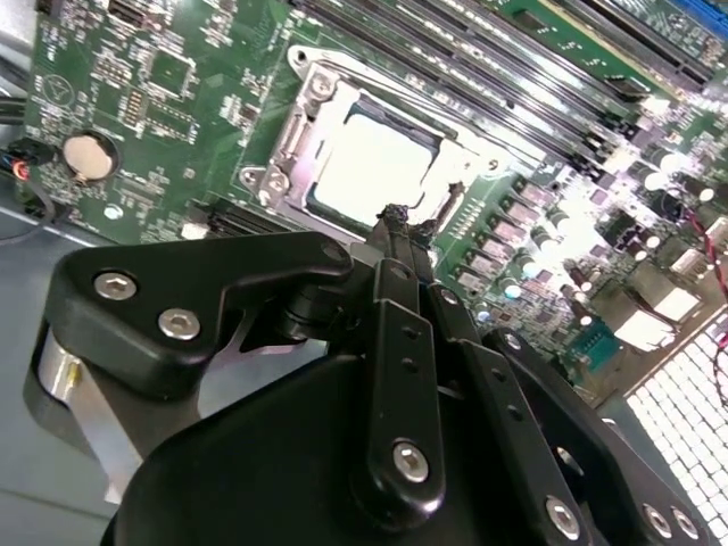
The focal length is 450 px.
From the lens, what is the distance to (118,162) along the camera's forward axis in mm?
201

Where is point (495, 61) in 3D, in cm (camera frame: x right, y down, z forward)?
(5.3, -8.3, 17.7)

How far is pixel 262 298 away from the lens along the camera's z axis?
0.098 metres

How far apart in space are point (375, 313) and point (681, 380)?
0.603 feet

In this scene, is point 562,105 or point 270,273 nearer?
point 270,273

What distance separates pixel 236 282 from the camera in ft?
0.283

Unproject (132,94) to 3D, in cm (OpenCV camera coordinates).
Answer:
(-9.6, -7.3, 18.7)

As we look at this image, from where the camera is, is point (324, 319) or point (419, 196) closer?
point (324, 319)

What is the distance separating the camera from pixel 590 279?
0.751 ft

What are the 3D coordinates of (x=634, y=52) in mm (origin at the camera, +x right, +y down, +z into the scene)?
(104, -84, 171)

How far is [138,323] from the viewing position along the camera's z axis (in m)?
0.067

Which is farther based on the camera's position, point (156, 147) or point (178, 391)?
point (156, 147)

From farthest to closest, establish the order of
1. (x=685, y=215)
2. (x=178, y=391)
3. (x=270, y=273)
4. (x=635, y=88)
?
1. (x=685, y=215)
2. (x=635, y=88)
3. (x=270, y=273)
4. (x=178, y=391)

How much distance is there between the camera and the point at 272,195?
20.5cm

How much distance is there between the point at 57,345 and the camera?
71mm

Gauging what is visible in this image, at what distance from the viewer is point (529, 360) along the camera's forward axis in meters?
0.114

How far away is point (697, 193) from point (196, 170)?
0.738 ft

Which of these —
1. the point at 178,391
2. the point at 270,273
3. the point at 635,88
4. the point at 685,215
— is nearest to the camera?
the point at 178,391

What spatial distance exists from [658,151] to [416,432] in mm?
193

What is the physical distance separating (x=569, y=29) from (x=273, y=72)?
0.361ft

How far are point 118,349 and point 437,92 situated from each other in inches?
6.29

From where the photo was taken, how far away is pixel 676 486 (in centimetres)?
18.8

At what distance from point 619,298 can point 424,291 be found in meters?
0.147
